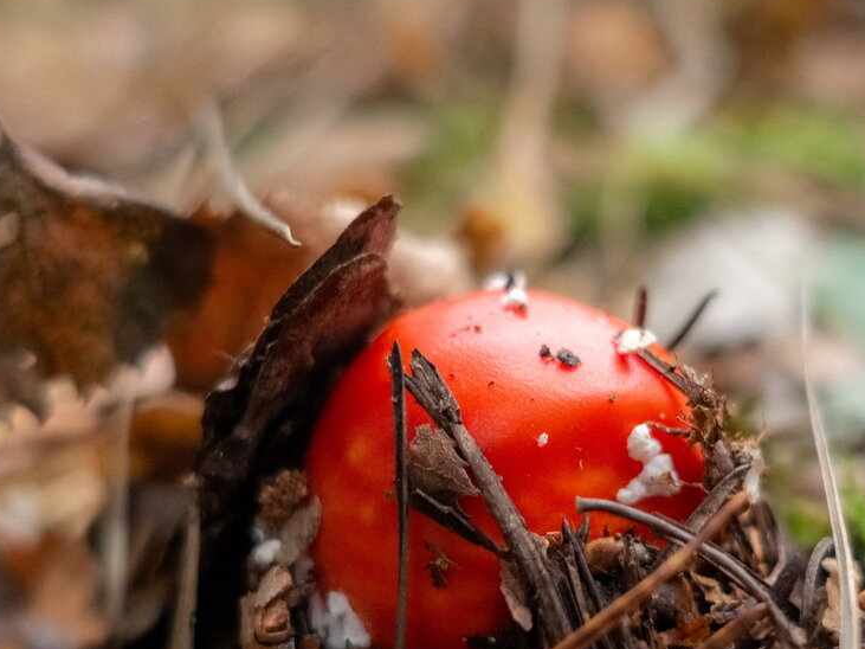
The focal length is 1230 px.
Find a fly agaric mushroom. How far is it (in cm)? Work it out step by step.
Position in the image: (524, 435)
Endpoints: (321, 585), (656, 347)
Size in pixels = √((656 − 321)² + (585 − 347)²) = 411 px
Physical size ≈ 4.9 cm
Depth = focal length × physical size ÷ size in pixels = 1230 × 4.9 ÷ 411 = 14.7 cm
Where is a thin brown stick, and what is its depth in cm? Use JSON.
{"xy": [402, 546], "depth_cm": 14.0}
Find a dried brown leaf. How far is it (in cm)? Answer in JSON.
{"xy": [17, 284], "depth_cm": 16.5}
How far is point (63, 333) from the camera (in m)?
0.167
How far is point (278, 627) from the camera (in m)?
0.146
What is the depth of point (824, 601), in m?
0.143
